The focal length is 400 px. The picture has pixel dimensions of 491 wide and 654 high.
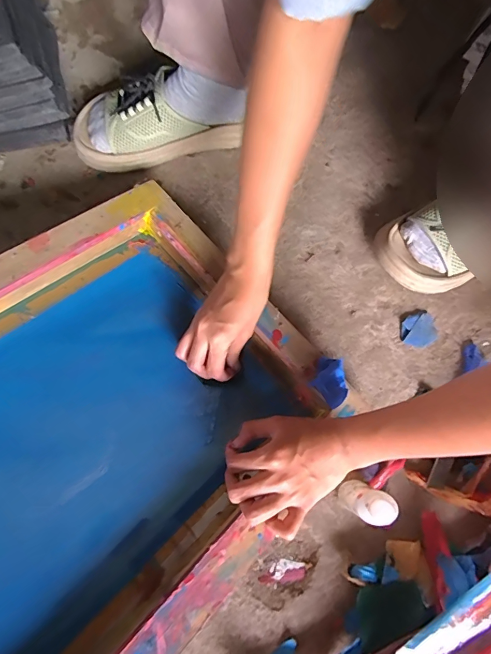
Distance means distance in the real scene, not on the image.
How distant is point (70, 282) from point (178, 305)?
0.395 ft

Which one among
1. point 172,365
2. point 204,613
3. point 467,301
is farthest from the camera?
point 467,301

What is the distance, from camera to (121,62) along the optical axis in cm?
55.6

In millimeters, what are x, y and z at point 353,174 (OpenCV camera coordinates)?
(140, -198, 519)

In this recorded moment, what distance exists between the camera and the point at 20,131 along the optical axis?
49.1 cm

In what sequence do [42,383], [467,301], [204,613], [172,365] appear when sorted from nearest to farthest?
[204,613] → [42,383] → [172,365] → [467,301]

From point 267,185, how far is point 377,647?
0.469 meters

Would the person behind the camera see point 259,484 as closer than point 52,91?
Yes

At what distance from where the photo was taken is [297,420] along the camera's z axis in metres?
0.385

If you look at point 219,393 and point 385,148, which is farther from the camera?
point 385,148

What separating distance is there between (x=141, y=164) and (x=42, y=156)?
13.3 centimetres

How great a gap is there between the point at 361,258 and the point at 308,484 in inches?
11.09

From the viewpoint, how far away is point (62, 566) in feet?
1.106

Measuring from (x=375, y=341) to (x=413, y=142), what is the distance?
27.9 cm

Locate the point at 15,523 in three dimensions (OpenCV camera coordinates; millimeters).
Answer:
(-196, 168, 341)

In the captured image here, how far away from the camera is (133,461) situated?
1.277ft

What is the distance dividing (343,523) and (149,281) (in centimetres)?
35.1

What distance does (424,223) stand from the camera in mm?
455

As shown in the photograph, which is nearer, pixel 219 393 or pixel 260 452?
pixel 260 452

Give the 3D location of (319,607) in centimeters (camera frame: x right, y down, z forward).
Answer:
(8.0, 30.1, 43.0)

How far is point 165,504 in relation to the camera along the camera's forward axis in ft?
1.234

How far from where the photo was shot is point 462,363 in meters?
0.483

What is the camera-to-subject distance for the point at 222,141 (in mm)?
514
